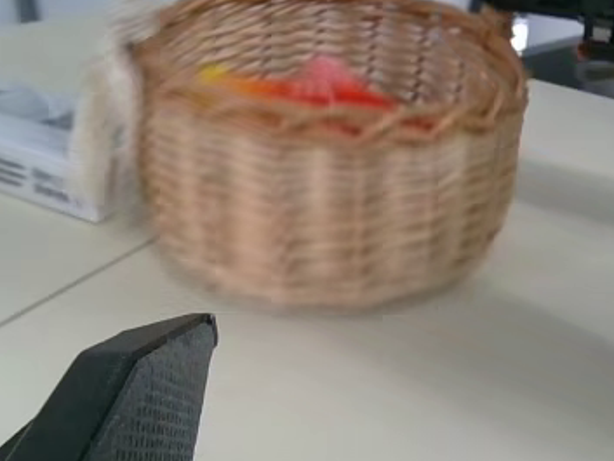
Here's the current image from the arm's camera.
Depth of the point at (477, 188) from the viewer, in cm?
It's about 30.1cm away.
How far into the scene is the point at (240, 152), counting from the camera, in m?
I'd say 0.264m.
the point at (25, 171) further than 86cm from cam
No
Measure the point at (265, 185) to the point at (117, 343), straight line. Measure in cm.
I'd say 18.3cm.
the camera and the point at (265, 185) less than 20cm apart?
No
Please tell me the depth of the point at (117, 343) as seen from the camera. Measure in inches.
The camera is 3.4in from the point at (117, 343).
